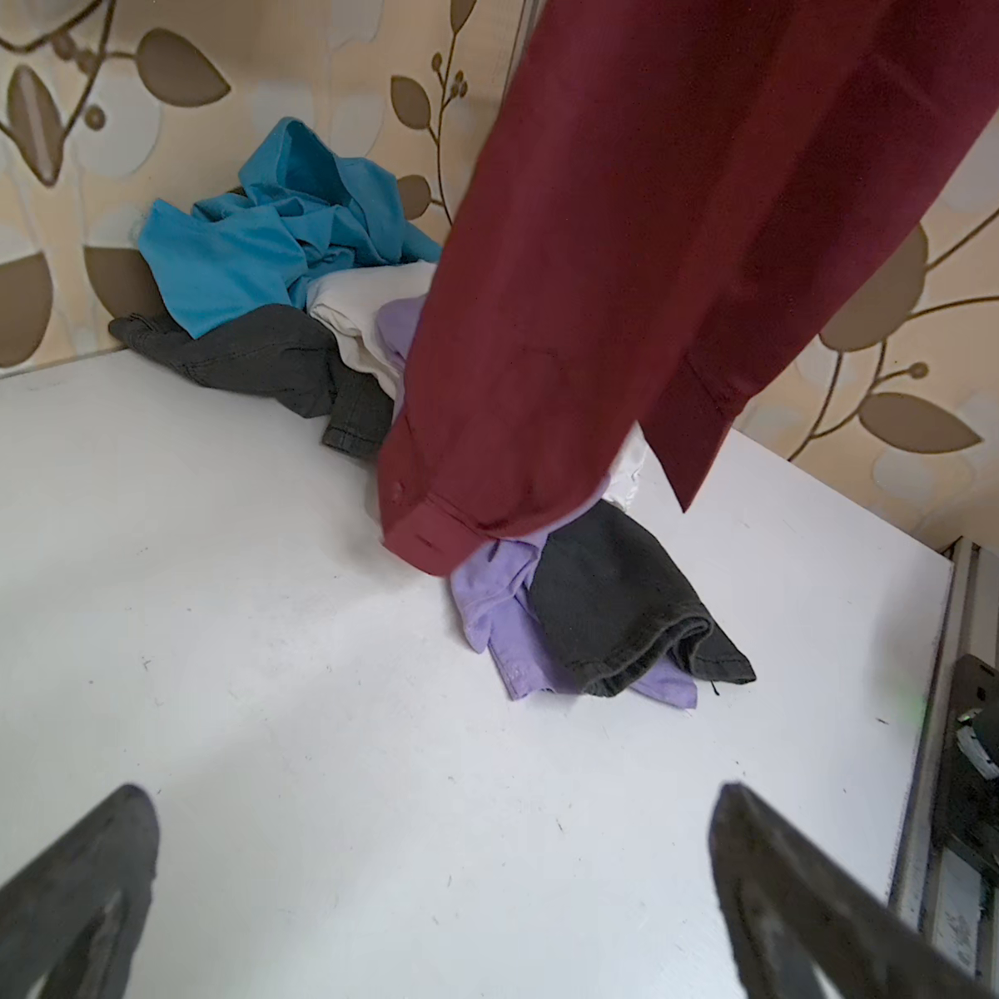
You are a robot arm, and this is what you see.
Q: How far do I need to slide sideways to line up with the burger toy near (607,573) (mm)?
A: No burger toy in view, so I can't say.
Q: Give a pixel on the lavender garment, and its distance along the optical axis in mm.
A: (490,596), 395 millimetres
